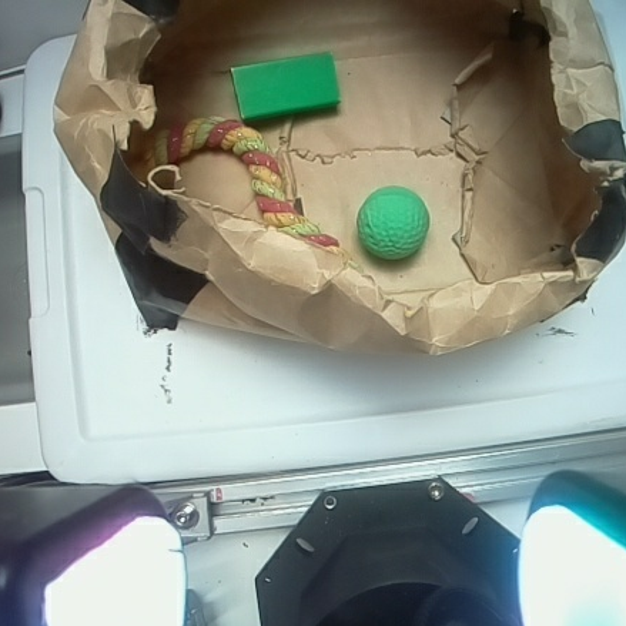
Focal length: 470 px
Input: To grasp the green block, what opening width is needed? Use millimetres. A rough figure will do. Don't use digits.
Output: thirty-five millimetres
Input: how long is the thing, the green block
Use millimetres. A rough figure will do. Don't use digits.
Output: sixty-two millimetres
